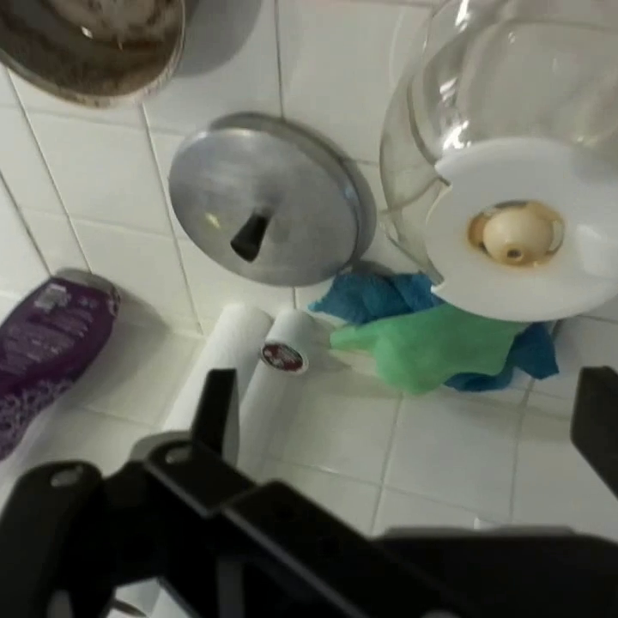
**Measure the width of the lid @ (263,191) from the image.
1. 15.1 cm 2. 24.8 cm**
1. 15.1 cm

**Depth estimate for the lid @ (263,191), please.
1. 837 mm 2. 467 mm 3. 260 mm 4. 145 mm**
2. 467 mm

